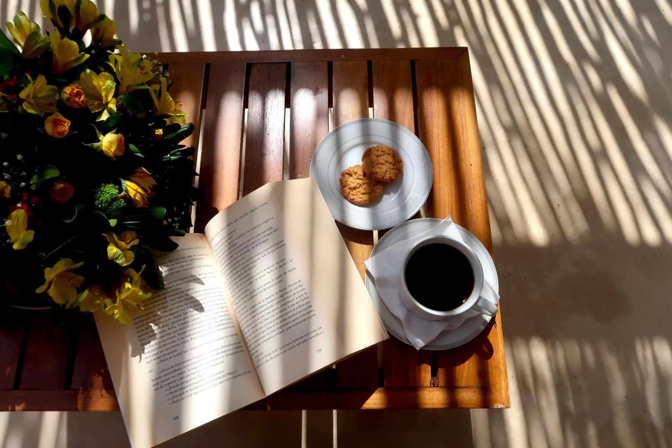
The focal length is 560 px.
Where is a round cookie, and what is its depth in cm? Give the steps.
Position in the image: (359, 187)
Edges: (341, 173), (378, 199)
Size in the image = sqrt((378 - 341)^2 + (199 - 173)^2) = 45 px
True size ≈ 5.3 cm
Distance = focal length * true size / size in the image = 560 * 5.3 / 45 = 66.0 cm
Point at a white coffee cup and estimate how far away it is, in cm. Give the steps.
Position in the image: (472, 297)
Edges: (401, 264), (496, 305)
Size in the image = sqrt((496 - 401)^2 + (305 - 264)^2) = 103 px
True size ≈ 10.6 cm
Distance = focal length * true size / size in the image = 560 * 10.6 / 103 = 57.6 cm
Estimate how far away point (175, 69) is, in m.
0.735
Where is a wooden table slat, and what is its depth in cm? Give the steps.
Position in the image: (459, 200)
Edges: (443, 60), (483, 404)
Size in the image = sqrt((483 - 443)^2 + (404 - 60)^2) = 346 px
True size ≈ 42.1 cm
Distance = focal length * true size / size in the image = 560 * 42.1 / 346 = 68.1 cm
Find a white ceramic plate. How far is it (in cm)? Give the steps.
Position in the image: (445, 336)
Edges: (403, 223), (462, 342)
Size in the image = sqrt((462 - 403)^2 + (342 - 223)^2) = 133 px
True size ≈ 14.6 cm
Distance = focal length * true size / size in the image = 560 * 14.6 / 133 = 61.5 cm
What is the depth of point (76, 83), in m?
0.516
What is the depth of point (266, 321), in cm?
57.8
